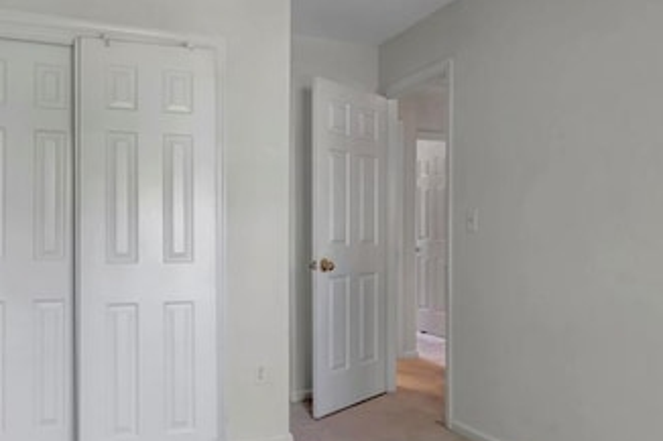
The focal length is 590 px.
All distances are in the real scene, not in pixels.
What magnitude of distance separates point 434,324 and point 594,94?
4.63 metres

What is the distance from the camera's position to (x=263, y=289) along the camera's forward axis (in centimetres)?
313

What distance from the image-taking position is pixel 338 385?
12.1ft

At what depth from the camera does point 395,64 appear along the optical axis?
4.10 metres

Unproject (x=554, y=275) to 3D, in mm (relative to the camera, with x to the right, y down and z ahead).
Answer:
(1013, 254, 2712)

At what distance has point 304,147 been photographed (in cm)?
409

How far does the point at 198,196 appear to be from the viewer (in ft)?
9.22

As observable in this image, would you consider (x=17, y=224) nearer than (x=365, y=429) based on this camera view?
Yes

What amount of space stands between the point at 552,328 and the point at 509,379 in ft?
1.32

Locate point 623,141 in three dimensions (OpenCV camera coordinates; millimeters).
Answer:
(1161, -312, 2404)

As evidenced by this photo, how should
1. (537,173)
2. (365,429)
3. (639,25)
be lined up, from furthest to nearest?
(365,429) > (537,173) > (639,25)

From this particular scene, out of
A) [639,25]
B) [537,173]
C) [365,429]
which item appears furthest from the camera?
[365,429]

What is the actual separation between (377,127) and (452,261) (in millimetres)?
1152

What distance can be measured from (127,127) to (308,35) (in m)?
1.81

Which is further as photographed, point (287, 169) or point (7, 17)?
point (287, 169)

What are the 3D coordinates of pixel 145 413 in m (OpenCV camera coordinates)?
(-0.85, 0.88, 2.65)

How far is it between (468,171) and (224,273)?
144 cm

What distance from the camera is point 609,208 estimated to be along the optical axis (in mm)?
2452

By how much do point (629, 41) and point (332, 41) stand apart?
223cm

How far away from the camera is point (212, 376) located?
110 inches

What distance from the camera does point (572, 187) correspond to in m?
2.63

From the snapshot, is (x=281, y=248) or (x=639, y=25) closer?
(x=639, y=25)

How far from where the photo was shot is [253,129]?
3117 mm
